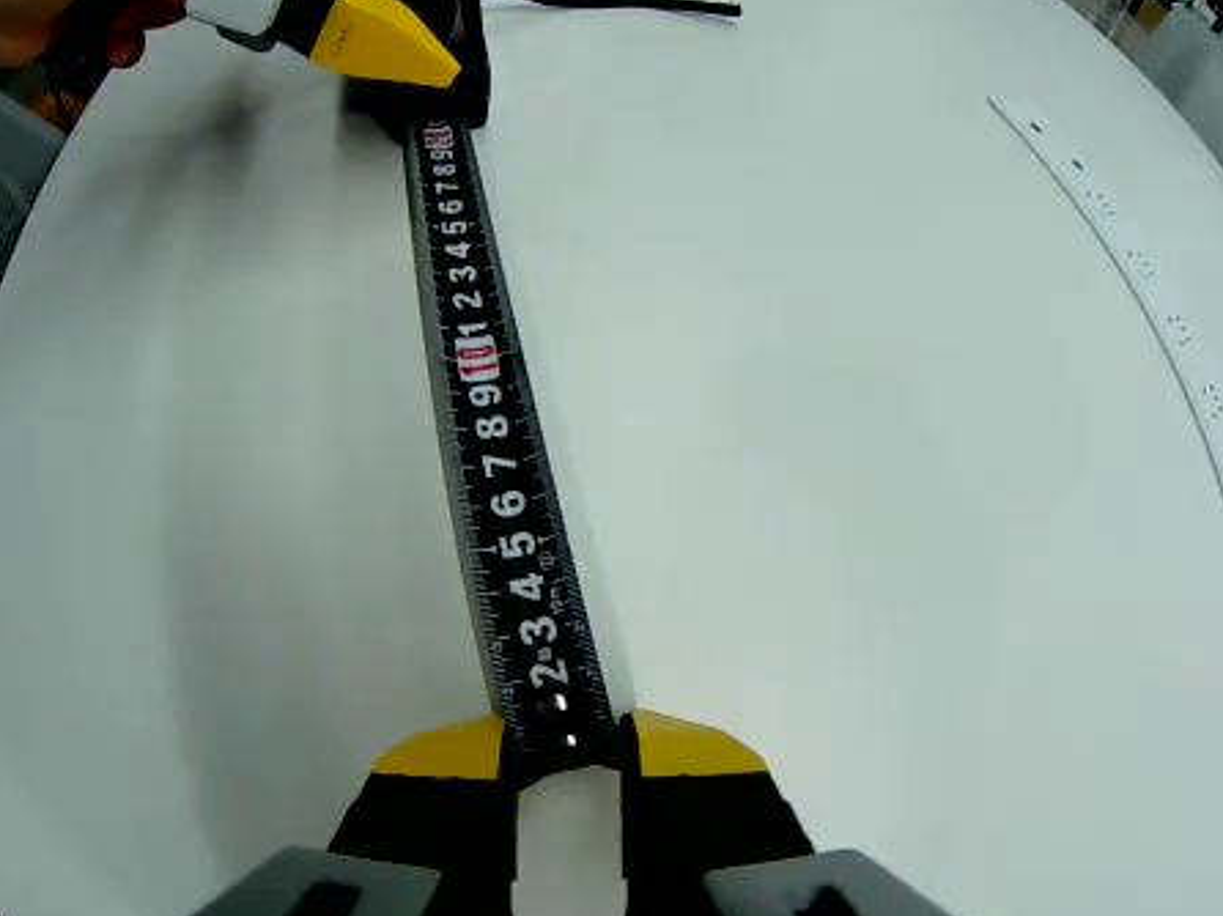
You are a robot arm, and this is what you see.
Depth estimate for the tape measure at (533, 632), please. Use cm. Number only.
11.3
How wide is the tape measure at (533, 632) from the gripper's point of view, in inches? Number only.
0.9
